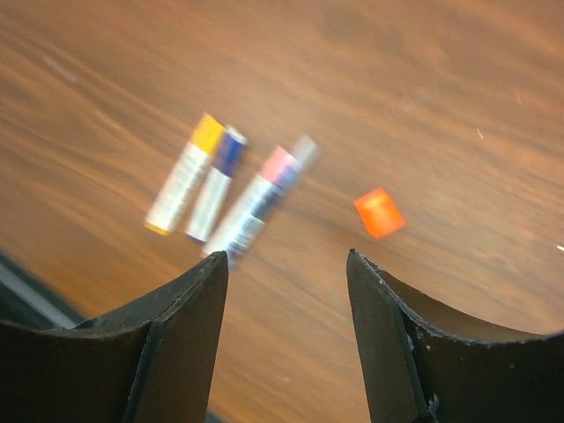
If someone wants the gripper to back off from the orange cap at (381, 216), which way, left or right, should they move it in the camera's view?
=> left
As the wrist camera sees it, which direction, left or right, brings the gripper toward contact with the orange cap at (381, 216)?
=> right
